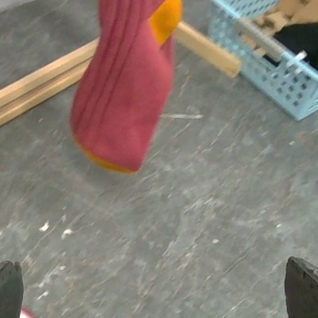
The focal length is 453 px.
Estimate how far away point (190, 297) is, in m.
0.455
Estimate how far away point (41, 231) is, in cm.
47.5
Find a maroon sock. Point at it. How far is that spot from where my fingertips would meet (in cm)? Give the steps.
Where the fingertips would meet: pixel (152, 268), depth ≈ 14.9 cm
Maroon sock: pixel (126, 76), depth ≈ 32.5 cm
Forward = object depth - fingertip depth = 32.5 - 14.9 = 17.6 cm
Right of the fingertips ≈ -2.1 cm
Down from the fingertips ≈ -11.6 cm
Straight-line distance = √(forward² + right² + down²) = √(17.6² + (-2.1)² + (-11.6)²) = 21.2 cm
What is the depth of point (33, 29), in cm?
65.3
